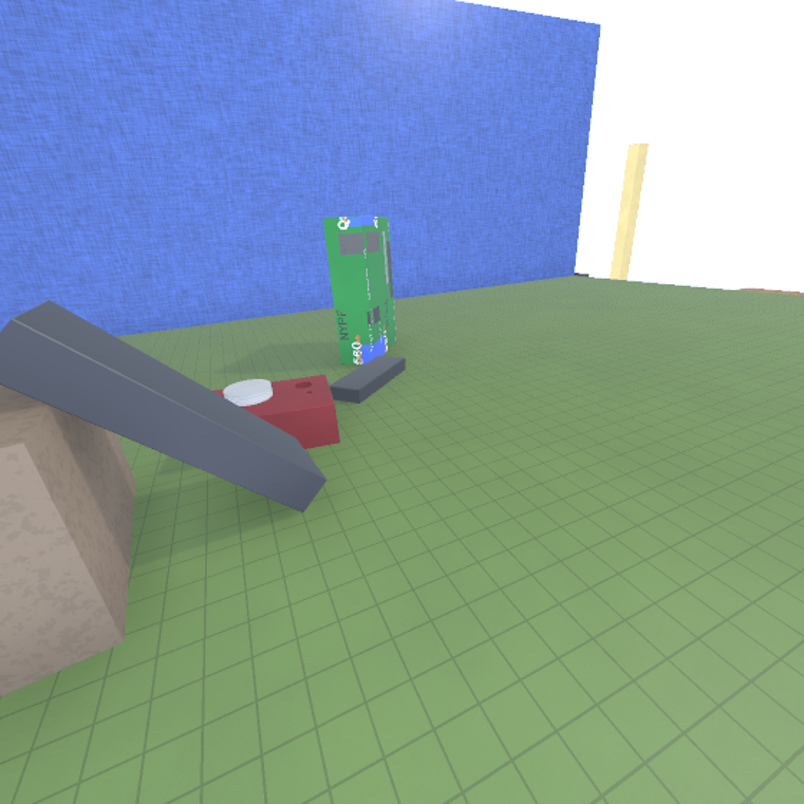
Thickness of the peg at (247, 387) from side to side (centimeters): 3 cm
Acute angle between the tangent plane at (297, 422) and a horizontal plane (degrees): 90 deg
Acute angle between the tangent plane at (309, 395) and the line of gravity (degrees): 87 deg
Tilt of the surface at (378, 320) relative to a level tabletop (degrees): 90 deg
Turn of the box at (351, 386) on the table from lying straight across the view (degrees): 65 deg
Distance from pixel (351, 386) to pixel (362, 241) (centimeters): 15 cm
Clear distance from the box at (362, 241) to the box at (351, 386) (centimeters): 1 cm
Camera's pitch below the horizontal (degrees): 23 deg
